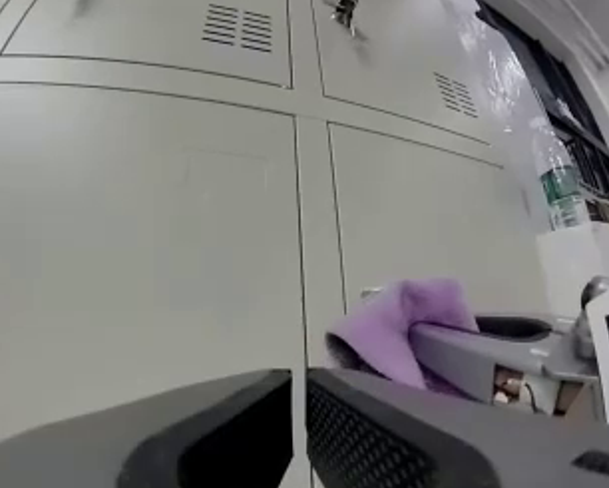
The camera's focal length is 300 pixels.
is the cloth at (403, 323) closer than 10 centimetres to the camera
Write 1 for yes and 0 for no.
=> 0
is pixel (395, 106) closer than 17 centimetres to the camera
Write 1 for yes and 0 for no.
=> 0
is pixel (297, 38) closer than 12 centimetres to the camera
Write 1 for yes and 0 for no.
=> 0
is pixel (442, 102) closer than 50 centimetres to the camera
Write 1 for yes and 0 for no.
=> 1
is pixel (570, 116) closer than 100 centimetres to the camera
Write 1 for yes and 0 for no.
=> 0
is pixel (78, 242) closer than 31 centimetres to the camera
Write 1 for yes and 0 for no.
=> 1
